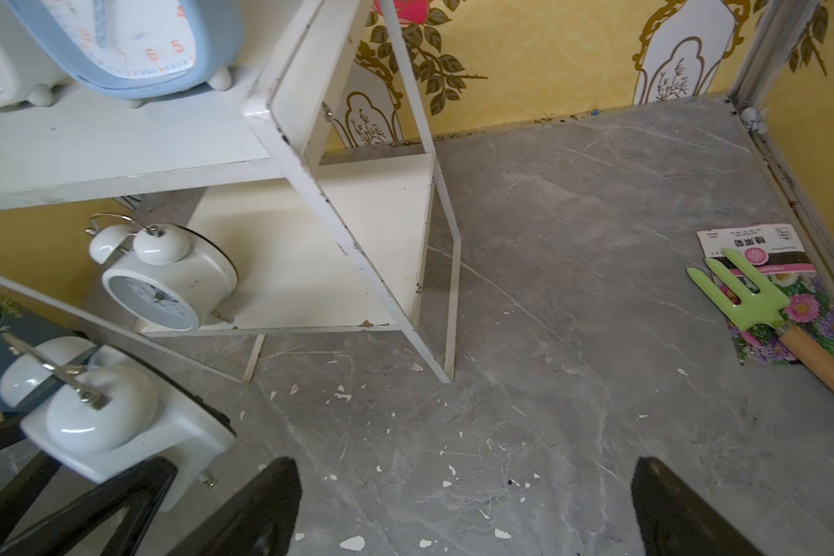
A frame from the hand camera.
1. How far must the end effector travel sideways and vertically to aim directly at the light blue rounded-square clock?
Left 16.5 centimetres, up 11.4 centimetres.
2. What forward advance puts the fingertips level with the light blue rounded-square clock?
15.0 centimetres.
